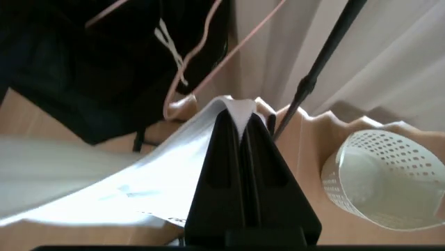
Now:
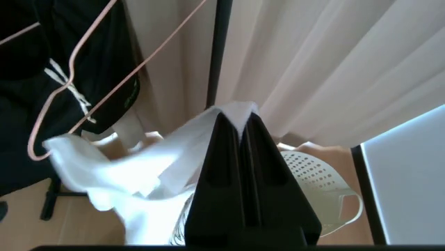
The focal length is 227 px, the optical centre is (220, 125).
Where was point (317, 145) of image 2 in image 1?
[414, 127]
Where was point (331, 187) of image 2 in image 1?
[428, 178]
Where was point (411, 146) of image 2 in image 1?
out of view
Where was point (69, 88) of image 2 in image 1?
[170, 48]
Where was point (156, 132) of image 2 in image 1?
[232, 96]
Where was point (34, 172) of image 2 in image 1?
[135, 124]
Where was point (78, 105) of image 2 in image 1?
[176, 66]
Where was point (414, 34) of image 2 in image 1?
out of view
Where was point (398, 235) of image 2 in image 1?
out of view
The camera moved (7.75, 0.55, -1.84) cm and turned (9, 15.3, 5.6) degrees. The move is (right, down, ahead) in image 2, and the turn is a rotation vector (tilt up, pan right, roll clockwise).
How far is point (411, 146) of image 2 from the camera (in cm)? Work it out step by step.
In image 1: out of view, so can't triangulate
Depth ≈ 114.4 cm
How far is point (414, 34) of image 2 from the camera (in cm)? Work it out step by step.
In image 1: out of view, so can't triangulate
Depth ≈ 62.6 cm
